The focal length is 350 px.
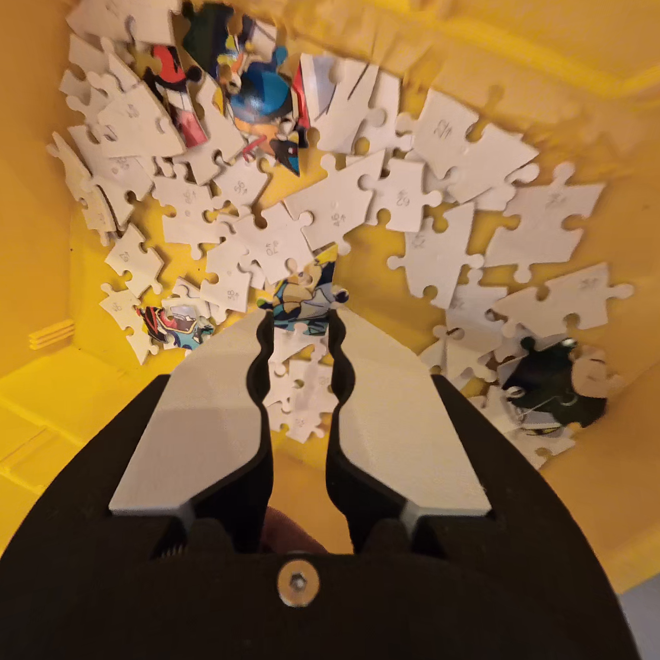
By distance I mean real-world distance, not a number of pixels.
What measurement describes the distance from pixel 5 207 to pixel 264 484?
16.0cm

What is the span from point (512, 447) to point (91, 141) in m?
0.185

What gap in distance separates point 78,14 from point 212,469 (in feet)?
0.562

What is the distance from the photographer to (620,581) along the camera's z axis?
13.0cm

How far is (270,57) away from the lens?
0.120 meters

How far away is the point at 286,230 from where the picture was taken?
0.144 meters

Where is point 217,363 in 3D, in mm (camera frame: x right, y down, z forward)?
(-32, 9, 94)

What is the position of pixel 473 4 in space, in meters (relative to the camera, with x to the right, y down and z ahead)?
(0.027, -0.062, 0.071)

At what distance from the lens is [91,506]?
0.058 metres

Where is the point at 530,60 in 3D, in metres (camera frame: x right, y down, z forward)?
(0.043, -0.059, 0.082)

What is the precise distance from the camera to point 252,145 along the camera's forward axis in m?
0.133

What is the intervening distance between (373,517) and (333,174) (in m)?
0.116

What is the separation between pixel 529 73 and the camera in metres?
0.088

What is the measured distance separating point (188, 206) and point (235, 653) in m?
0.153

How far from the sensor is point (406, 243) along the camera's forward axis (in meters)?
0.142

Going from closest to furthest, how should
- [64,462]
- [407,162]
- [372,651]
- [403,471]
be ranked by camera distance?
1. [372,651]
2. [403,471]
3. [407,162]
4. [64,462]

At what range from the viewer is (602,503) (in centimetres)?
13.9

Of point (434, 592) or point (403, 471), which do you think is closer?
point (434, 592)

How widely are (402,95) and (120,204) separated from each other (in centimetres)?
12.5

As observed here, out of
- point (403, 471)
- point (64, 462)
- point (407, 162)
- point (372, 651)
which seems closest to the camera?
point (372, 651)

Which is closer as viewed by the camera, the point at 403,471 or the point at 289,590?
the point at 289,590

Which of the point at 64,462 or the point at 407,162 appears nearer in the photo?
the point at 407,162

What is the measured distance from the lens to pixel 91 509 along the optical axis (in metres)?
0.058
